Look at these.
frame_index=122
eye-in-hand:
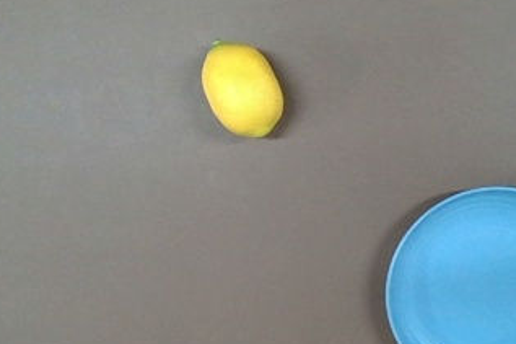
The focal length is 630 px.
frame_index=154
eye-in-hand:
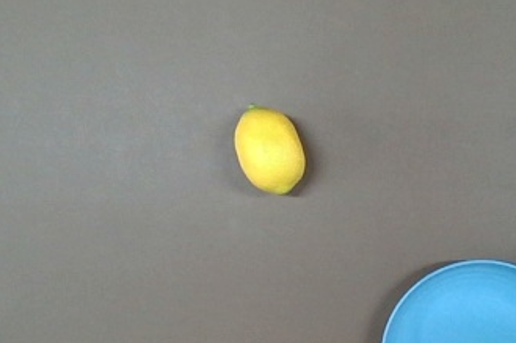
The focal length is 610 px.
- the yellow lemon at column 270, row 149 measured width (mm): 66
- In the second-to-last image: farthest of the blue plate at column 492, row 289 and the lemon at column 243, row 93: blue plate
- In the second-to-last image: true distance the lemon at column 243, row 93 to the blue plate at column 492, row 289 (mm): 297
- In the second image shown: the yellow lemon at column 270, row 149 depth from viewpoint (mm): 557
